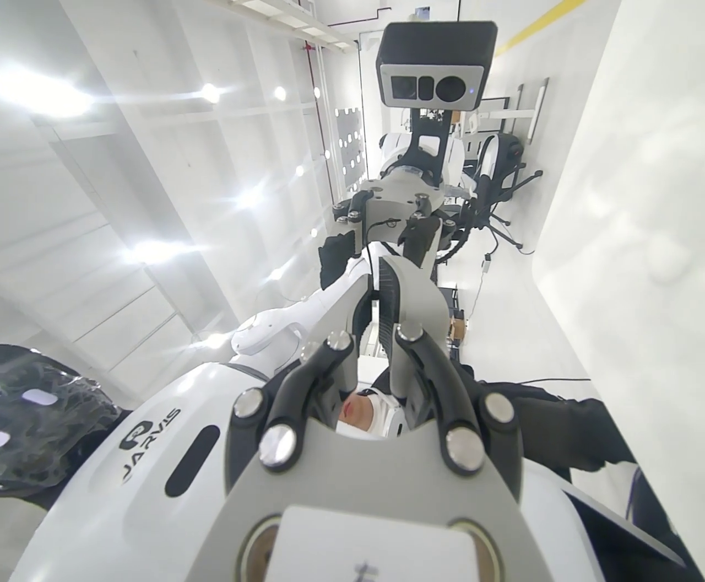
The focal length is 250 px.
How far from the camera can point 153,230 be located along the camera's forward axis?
3214 millimetres

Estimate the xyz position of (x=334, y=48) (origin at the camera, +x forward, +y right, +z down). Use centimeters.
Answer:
(553.0, -89.9, -503.5)

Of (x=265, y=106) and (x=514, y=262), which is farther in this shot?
(x=265, y=106)

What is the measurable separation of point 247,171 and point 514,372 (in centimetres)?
464.4

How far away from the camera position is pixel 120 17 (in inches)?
100.73

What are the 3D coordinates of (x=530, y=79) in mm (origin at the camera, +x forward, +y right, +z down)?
(2442, 1560, -1921)

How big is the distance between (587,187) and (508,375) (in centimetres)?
256.0

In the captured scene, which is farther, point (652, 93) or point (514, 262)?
point (514, 262)

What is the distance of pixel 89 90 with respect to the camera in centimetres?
247.3

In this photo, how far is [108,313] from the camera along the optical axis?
296.1cm

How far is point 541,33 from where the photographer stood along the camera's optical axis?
2293 millimetres

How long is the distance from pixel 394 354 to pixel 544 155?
263.7 cm

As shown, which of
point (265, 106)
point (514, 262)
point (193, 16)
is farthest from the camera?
point (265, 106)

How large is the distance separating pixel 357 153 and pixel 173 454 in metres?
6.97

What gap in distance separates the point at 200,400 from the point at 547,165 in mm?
2581

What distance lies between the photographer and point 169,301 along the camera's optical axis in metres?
3.52

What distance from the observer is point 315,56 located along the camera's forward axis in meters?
5.38

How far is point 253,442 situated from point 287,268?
5383mm

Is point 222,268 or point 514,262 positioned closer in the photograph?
point 514,262

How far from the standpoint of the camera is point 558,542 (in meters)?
0.27

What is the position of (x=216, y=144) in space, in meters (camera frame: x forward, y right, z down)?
(3.561, -2.293, -1.853)

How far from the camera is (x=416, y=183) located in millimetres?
214

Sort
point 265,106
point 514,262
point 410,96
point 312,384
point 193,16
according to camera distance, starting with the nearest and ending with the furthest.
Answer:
1. point 312,384
2. point 410,96
3. point 514,262
4. point 193,16
5. point 265,106
